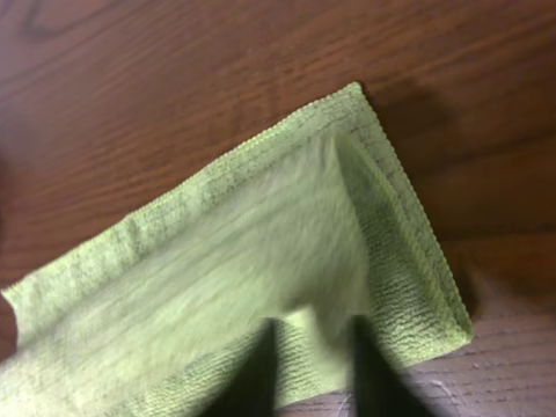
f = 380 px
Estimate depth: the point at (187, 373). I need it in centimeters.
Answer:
The depth is 18.8 centimeters.
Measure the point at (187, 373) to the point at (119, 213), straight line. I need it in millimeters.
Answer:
That's roughly 103 millimeters.
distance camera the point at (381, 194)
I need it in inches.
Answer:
I'd say 5.5 inches.
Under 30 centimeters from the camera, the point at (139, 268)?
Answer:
Yes.
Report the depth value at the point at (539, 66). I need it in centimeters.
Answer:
It's about 11.5 centimeters away.
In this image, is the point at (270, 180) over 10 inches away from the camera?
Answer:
No.
